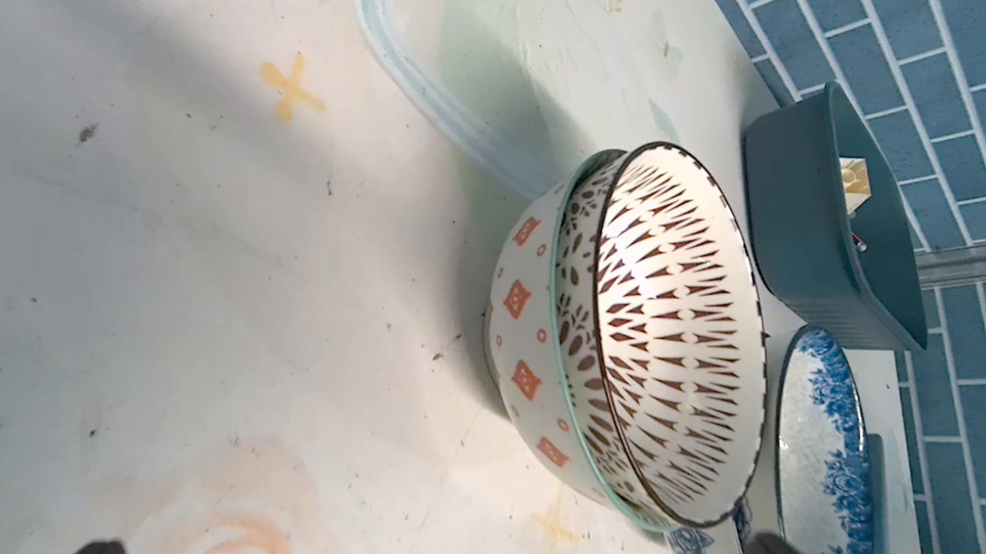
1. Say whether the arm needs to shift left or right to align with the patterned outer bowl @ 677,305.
right
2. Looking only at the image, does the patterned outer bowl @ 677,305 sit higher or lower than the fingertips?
higher
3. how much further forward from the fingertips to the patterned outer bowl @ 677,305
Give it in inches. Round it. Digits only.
6
